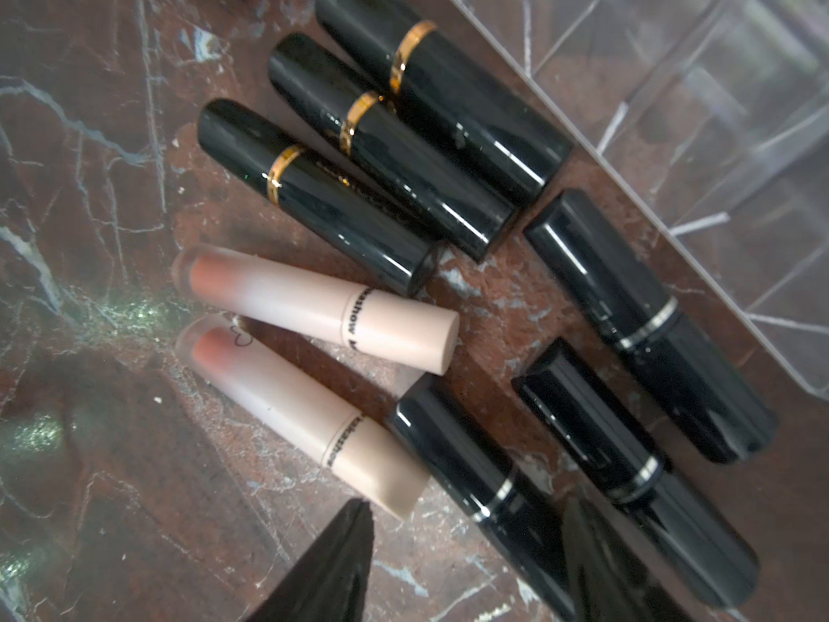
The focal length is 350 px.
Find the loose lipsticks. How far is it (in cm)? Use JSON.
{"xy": [390, 146], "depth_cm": 9.3}
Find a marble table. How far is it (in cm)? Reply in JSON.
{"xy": [87, 485], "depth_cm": 15.0}
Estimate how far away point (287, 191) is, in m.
0.100
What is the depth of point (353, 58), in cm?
10.0
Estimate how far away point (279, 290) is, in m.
0.107
